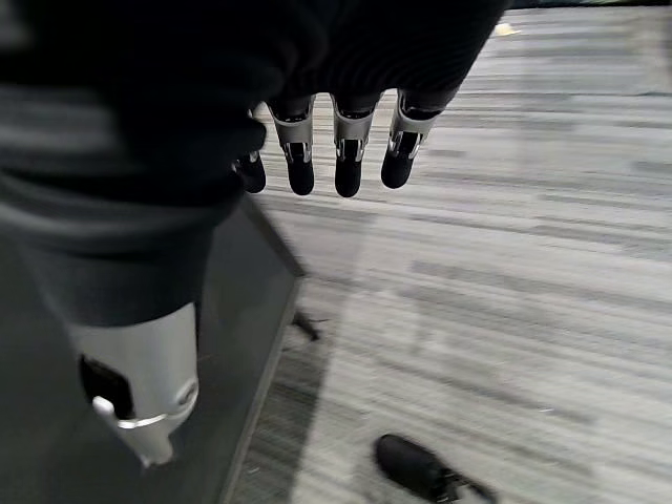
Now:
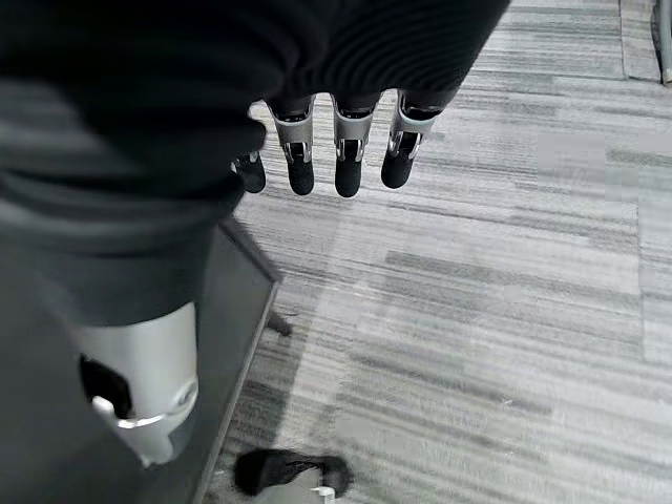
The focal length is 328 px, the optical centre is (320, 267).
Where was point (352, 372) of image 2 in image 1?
[381, 377]
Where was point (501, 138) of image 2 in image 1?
[522, 153]
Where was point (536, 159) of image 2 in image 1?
[559, 171]
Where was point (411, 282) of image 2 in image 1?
[437, 291]
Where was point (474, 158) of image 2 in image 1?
[494, 172]
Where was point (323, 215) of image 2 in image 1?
[348, 229]
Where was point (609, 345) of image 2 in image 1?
[650, 351]
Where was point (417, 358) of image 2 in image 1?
[446, 365]
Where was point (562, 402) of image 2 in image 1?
[604, 412]
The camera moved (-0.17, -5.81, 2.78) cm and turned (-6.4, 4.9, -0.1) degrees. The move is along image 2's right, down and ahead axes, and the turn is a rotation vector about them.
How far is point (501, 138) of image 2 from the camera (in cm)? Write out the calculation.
Same point in image 1: (522, 153)
Lens distortion: small
Corrected for the turn = (522, 153) rotated by (6.4, -4.9, 0.1) degrees = (493, 117)
Parallax in y = 117 - 138 = -21 px
Pixels from centre = 117 - 267 = -150 px
Depth = (focal length * move down - pixels from centre * move ahead) / parallax = (328 * (-5.81) - (-150) * 2.78) / (-21) = (-1905.68 - (-417)) / (-21) = -1488.68 / (-21) = 70.9 cm
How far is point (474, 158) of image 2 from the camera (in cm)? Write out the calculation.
Same point in image 1: (494, 172)
Lens distortion: small
Corrected for the turn = (494, 172) rotated by (6.4, -4.9, 0.1) degrees = (466, 136)
Parallax in y = 136 - 158 = -22 px
Pixels from centre = 136 - 267 = -131 px
Depth = (focal length * move down - pixels from centre * move ahead) / parallax = (328 * (-5.81) - (-131) * 2.78) / (-22) = (-1905.68 - (-364.18)) / (-22) = -1541.5 / (-22) = 70.1 cm
